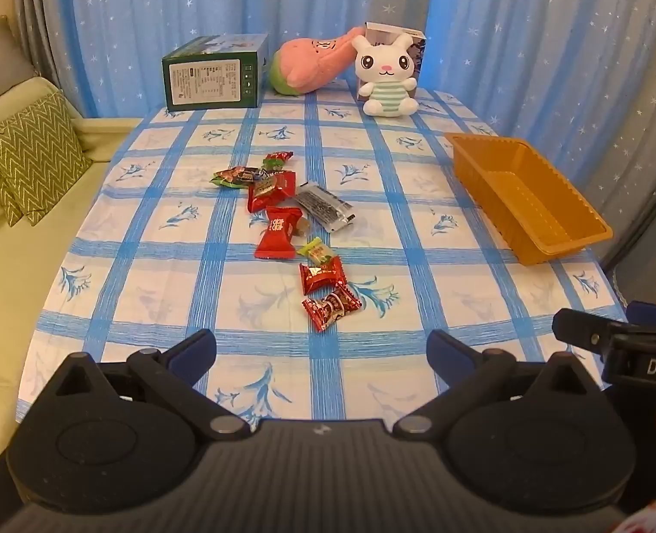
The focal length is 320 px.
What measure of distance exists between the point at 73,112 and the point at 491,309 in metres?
1.566

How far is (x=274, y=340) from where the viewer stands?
11.68 inches

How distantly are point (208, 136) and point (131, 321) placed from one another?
0.371 meters

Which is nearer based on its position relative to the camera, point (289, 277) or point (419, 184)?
point (289, 277)

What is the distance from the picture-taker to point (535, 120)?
773 mm

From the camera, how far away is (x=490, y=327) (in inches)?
12.80

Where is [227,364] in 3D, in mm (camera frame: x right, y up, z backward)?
(-91, -90, -275)

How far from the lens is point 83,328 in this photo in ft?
0.879

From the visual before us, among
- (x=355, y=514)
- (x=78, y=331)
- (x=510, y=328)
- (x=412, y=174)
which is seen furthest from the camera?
(x=412, y=174)

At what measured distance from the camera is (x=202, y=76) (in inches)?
21.10

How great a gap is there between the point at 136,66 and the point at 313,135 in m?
0.933

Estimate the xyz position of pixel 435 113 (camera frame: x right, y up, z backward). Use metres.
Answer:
(0.263, 0.367, -0.687)

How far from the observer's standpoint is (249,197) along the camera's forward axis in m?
0.406

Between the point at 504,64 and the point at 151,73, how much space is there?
1212 millimetres

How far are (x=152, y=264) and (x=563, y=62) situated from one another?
111.6cm

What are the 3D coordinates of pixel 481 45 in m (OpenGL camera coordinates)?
(0.450, 0.632, -0.691)

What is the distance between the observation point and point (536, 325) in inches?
12.93

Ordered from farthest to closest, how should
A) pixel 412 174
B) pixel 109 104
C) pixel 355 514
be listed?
1. pixel 109 104
2. pixel 412 174
3. pixel 355 514

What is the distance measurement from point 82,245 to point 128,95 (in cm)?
104.0

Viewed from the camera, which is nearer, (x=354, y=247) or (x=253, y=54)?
(x=354, y=247)

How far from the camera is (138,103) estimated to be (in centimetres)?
101.3

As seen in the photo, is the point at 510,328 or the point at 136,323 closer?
the point at 136,323

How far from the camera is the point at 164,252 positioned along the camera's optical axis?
34.7 centimetres
